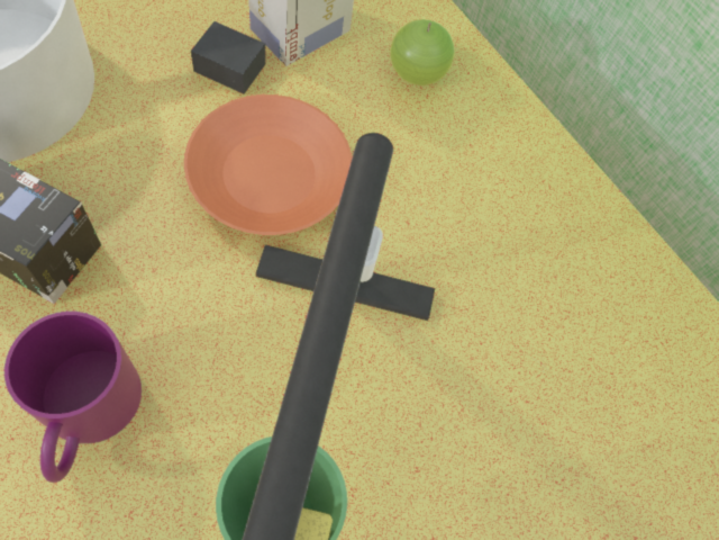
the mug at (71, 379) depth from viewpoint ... 57.2 cm
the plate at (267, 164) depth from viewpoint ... 68.1 cm
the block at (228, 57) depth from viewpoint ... 69.8 cm
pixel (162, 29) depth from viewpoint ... 74.4 cm
